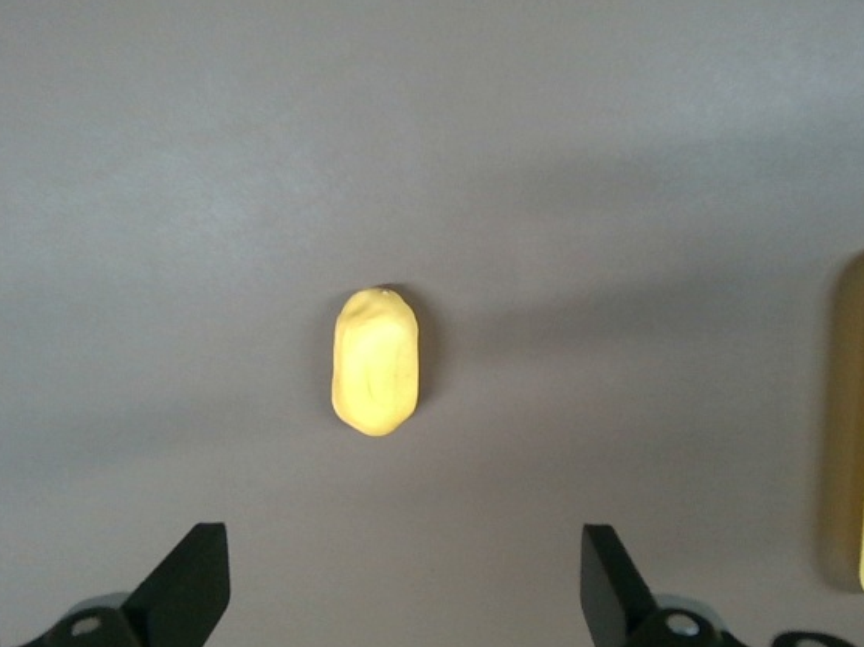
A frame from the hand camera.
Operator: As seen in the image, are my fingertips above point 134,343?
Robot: No.
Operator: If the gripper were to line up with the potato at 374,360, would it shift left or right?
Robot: Should be left.
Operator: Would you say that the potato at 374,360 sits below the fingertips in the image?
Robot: No.
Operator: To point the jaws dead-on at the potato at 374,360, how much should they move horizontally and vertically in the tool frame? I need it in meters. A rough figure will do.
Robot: Shift 0.03 m to the left and 0.03 m up.
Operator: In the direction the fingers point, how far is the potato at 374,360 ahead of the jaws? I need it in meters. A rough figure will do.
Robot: Approx. 0.19 m.
